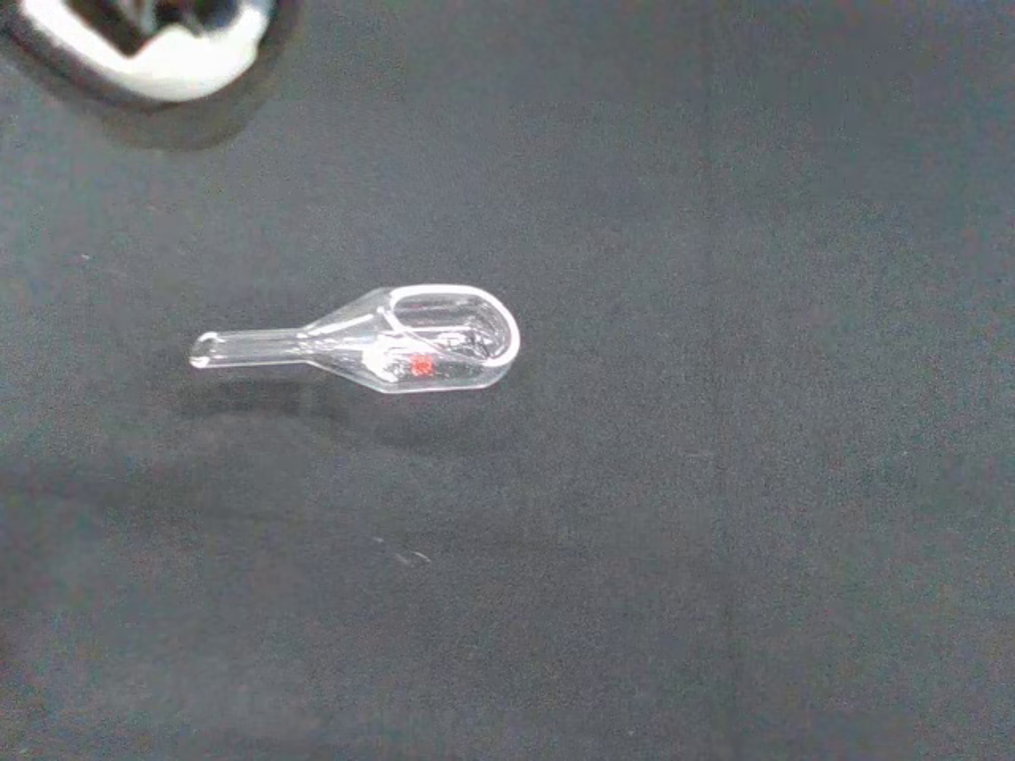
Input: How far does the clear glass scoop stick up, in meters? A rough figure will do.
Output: ~0.02 m
